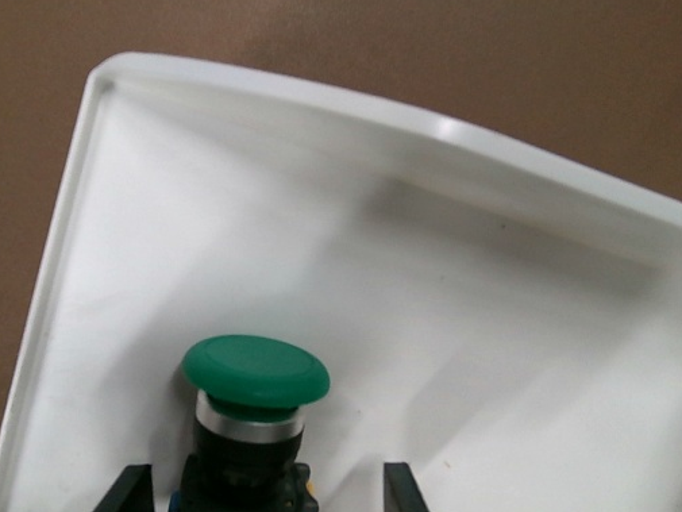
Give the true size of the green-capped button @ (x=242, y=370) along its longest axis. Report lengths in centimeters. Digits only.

4.2

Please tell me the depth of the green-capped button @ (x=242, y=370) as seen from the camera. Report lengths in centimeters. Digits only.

14.5

